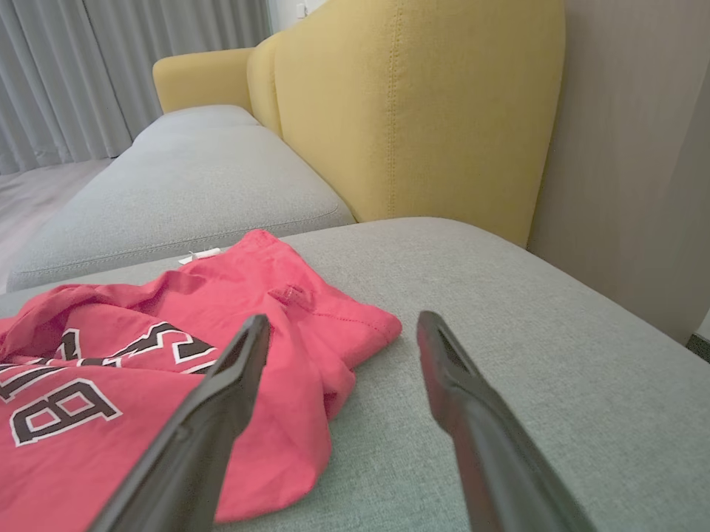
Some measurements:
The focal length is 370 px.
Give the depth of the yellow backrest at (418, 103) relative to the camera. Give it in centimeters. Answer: Looks like 52.1 centimeters.
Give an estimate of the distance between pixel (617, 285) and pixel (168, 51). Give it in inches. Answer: Around 138.6 inches, point to point.
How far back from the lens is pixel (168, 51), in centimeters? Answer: 295.7 centimeters or so.
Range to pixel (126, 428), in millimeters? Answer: I'd estimate 170 millimeters.
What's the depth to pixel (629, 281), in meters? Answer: Around 0.562 meters.
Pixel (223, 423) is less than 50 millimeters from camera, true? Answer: no
